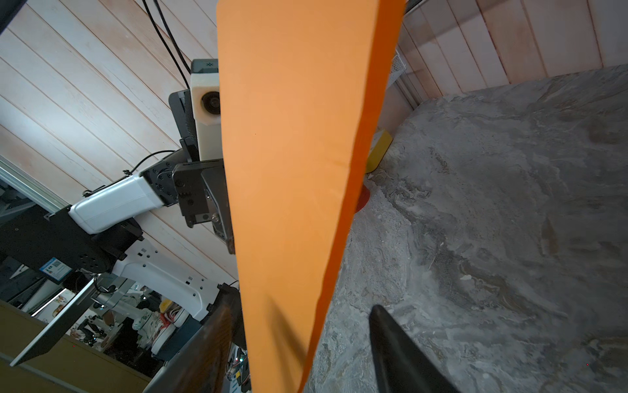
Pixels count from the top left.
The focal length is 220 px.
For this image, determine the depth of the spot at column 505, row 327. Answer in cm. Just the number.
23.2

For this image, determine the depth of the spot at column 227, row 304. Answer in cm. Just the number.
45.0

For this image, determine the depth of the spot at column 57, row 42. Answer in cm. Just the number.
55.8

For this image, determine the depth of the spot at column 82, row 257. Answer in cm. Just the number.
38.2

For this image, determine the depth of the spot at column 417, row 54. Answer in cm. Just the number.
63.1

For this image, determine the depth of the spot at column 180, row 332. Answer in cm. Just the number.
80.5

